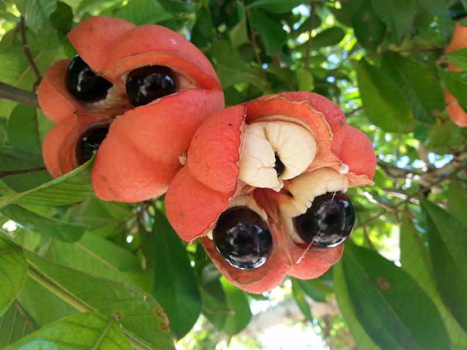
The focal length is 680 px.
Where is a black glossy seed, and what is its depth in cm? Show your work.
Location: (243, 238)
Edge pixels: (226, 210), (259, 266)
Size in pixels = sqrt((259 - 226)**2 + (266 - 210)**2) = 65 px
True size ~ 2.4 cm
Depth = focal length * true size / size in pixels = 680 * 2.4 / 65 = 25.1 cm
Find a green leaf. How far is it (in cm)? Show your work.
Location: (174, 278)
Edge pixels: (157, 210), (185, 333)
Size in pixels = sqrt((185 - 157)**2 + (333 - 210)**2) = 126 px
True size ~ 6.7 cm
Depth = focal length * true size / size in pixels = 680 * 6.7 / 126 = 36.2 cm
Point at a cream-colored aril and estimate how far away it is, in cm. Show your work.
Location: (273, 145)
Edge pixels: (240, 171), (311, 135)
Size in pixels = sqrt((311 - 240)**2 + (171 - 135)**2) = 80 px
True size ~ 2.9 cm
Depth = focal length * true size / size in pixels = 680 * 2.9 / 80 = 24.6 cm
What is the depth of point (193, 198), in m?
0.24
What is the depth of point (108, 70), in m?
0.27
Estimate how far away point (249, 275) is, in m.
0.27
